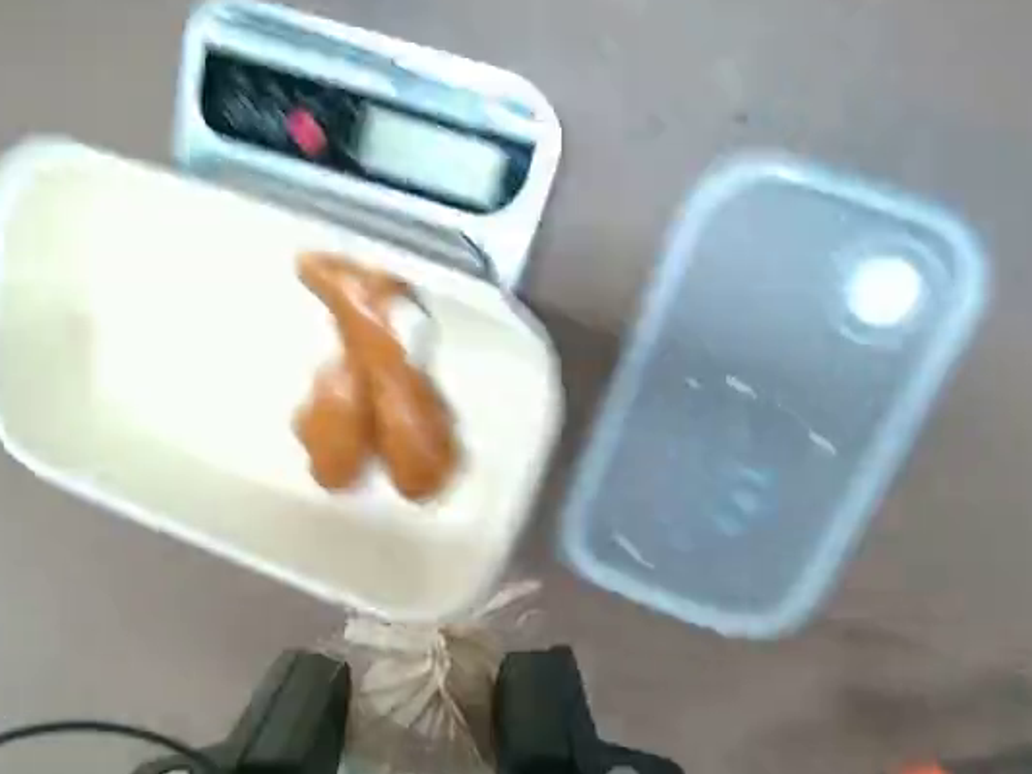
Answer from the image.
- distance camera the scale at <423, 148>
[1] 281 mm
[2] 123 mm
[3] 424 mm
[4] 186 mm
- [1] 281 mm
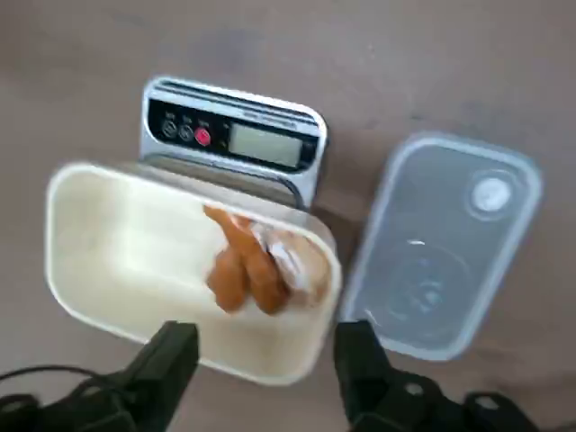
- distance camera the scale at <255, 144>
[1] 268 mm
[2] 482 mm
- [1] 268 mm
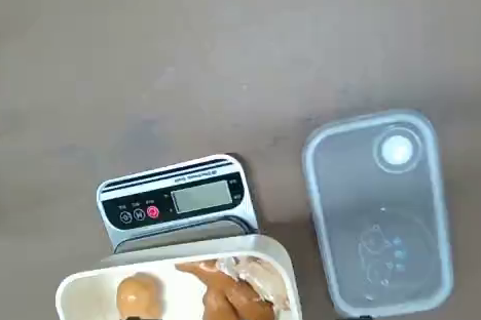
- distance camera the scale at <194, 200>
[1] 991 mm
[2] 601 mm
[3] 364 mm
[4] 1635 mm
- [3] 364 mm
